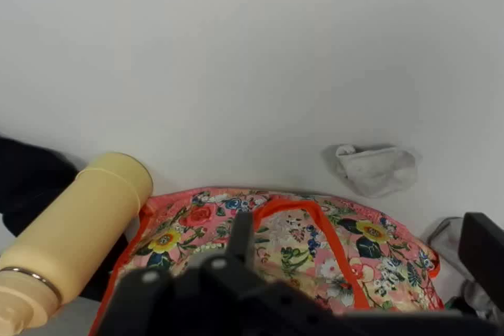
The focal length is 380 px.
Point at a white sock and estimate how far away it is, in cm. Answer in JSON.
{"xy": [377, 170], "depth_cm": 47.0}
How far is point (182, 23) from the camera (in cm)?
42.1
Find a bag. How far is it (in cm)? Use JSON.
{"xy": [380, 266], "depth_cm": 42.8}
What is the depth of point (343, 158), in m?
0.465
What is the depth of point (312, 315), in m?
0.086
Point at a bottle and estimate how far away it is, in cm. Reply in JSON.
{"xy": [80, 227], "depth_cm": 44.3}
